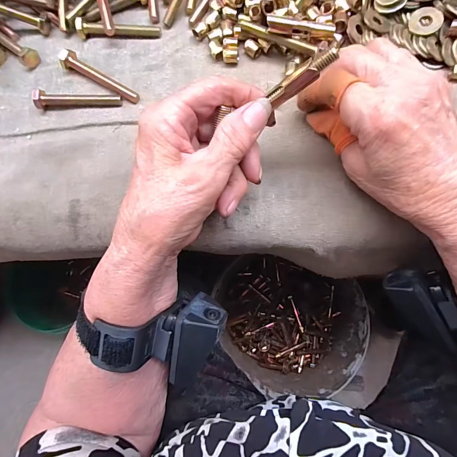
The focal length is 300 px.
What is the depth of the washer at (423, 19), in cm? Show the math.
Edges: (408, 21), (443, 21)
Physical span ≈ 2.5 cm
Span in the image = 443 − 408 = 35 px
Depth = focal length × physical span ÷ span in the image = 300 × 2.5 ÷ 35 = 21.4 cm
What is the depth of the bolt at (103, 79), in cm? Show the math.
Edges: (59, 53), (136, 103)
Physical span ≈ 7.1 cm
Span in the image = √((136 − 59)² + (103 − 53)²) = 92 px
Depth = focal length × physical span ÷ span in the image = 300 × 7.1 ÷ 92 = 23.2 cm
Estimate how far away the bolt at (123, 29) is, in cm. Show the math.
Edges: (74, 25), (161, 35)
Physical span ≈ 6.8 cm
Span in the image = √((161 − 74)² + (35 − 25)²) = 88 px
Depth = focal length × physical span ÷ span in the image = 300 × 6.8 ÷ 88 = 23.2 cm
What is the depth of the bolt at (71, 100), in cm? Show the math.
Edges: (32, 98), (121, 105)
Physical span ≈ 6.9 cm
Span in the image = √((121 − 32)² + (105 − 98)²) = 89 px
Depth = focal length × physical span ÷ span in the image = 300 × 6.9 ÷ 89 = 23.3 cm
